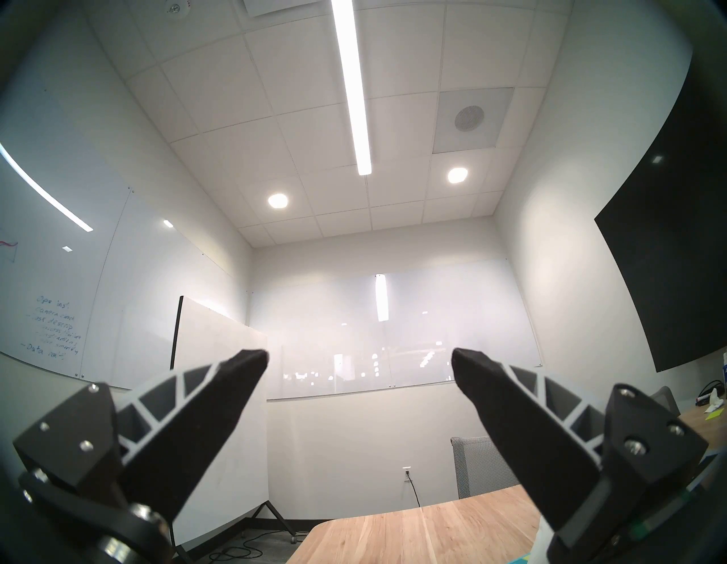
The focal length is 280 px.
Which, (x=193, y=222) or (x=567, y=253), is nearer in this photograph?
(x=567, y=253)

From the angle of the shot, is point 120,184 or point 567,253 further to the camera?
point 567,253

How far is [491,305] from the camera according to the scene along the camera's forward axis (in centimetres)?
286.0

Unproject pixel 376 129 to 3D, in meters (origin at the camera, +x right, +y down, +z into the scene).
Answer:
(0.117, -1.211, 2.158)

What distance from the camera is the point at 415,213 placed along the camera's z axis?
318.7 cm

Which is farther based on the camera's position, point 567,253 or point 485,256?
point 485,256

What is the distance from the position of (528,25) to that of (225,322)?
301.8 cm

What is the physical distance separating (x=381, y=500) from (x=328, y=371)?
49.65 inches

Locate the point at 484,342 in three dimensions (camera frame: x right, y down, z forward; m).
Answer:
(1.235, 0.628, 2.709)

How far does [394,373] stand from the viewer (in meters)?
2.684

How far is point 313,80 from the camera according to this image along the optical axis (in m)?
1.739

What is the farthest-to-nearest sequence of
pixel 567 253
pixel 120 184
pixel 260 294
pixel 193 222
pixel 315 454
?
1. pixel 260 294
2. pixel 315 454
3. pixel 193 222
4. pixel 567 253
5. pixel 120 184

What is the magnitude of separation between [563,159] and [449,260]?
1.535 m

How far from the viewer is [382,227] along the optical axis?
132.52 inches

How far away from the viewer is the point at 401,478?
2.285m

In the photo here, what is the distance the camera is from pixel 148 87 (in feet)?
5.075

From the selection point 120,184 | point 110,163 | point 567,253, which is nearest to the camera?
point 110,163

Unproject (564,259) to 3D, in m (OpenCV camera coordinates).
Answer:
(1.624, -0.166, 2.059)

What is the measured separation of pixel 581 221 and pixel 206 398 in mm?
2408

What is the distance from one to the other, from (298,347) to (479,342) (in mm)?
1875

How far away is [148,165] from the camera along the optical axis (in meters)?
1.773

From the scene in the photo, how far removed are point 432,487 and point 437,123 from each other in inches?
121.97

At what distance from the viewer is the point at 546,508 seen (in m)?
0.056
